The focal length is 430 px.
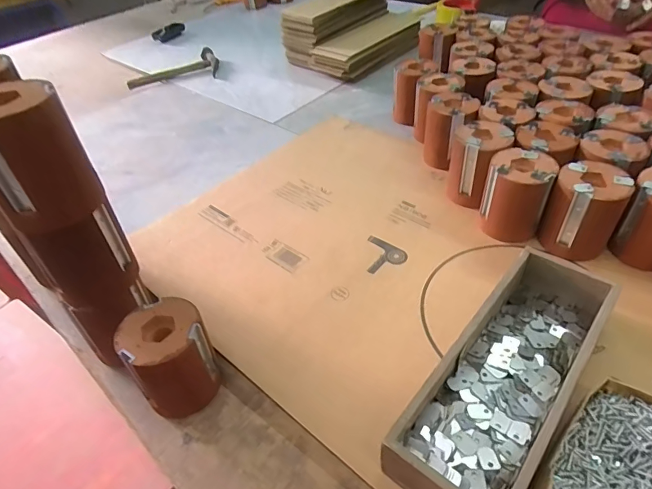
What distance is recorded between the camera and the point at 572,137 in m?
0.58

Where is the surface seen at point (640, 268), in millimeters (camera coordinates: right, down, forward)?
(389, 30, 530)

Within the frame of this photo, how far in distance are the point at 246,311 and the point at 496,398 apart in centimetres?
29.0

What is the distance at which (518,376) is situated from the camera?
0.40 metres

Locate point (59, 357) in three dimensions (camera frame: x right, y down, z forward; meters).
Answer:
(-0.493, 0.209, 0.793)

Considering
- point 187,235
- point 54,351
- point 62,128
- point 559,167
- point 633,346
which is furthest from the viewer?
point 54,351

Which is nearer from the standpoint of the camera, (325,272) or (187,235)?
(325,272)

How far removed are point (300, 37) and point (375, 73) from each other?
192mm

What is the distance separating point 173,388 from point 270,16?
1398 millimetres

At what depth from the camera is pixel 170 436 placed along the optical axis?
1.410 ft

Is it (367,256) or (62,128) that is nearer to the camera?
(62,128)

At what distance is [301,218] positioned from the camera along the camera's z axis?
64.3 centimetres

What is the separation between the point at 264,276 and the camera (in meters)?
0.56

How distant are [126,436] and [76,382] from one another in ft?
0.49

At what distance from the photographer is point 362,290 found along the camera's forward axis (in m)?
0.54

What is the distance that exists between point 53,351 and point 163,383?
534 millimetres

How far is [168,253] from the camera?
60.0cm

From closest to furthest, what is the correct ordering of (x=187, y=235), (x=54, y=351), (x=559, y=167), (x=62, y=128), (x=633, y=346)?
(x=62, y=128) → (x=633, y=346) → (x=559, y=167) → (x=187, y=235) → (x=54, y=351)

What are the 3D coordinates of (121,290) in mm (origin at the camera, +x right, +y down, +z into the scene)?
(-210, 48, 441)

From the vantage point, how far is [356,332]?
1.619 ft

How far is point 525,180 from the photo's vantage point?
516 millimetres

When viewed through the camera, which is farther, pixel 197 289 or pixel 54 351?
pixel 54 351

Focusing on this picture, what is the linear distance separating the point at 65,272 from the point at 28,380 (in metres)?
0.51
